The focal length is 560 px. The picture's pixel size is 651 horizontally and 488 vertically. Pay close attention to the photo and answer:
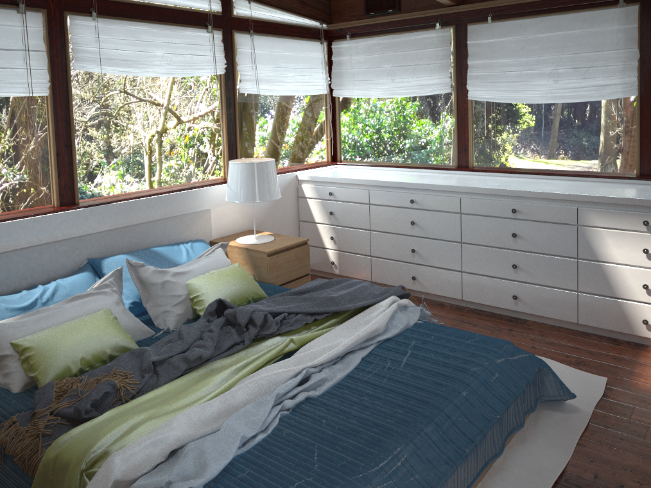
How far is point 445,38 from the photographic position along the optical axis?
4401 mm

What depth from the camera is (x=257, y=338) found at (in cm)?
284

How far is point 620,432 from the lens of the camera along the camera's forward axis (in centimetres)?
265

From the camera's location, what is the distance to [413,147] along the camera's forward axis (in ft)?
16.1

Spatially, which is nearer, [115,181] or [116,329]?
[116,329]

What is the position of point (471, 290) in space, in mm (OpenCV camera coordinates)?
(1032, 316, 4079)

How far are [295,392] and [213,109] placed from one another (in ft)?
8.48

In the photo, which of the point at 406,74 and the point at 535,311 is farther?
the point at 406,74

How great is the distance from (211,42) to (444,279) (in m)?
2.49

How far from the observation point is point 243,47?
4.33 m

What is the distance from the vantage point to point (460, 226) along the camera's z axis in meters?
4.02

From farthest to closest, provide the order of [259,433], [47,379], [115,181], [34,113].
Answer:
[115,181]
[34,113]
[47,379]
[259,433]

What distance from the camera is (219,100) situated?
14.0ft

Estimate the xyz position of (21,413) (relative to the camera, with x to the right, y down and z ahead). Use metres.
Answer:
(-1.18, 0.65, 2.34)

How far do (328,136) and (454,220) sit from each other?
6.00ft

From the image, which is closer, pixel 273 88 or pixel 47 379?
pixel 47 379

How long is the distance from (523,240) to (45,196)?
3.02 meters

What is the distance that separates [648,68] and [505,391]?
8.31 ft

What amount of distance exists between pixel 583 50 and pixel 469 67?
863 millimetres

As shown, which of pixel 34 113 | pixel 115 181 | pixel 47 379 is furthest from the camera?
pixel 115 181

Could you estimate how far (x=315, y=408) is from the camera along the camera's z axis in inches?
91.9

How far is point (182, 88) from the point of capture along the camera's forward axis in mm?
3977

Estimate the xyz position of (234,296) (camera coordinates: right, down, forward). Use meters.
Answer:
(-0.52, 0.29, 3.32)
